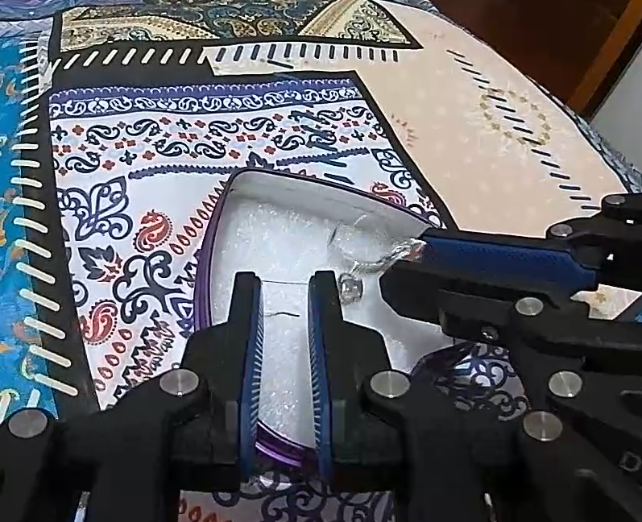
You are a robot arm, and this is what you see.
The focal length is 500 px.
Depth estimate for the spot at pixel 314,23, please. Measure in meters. 0.293 m
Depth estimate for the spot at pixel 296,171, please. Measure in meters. 0.220 m
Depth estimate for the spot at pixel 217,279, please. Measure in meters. 0.154 m
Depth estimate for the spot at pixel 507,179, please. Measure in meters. 0.263 m
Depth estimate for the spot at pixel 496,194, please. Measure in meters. 0.254 m
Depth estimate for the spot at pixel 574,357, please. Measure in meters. 0.097 m
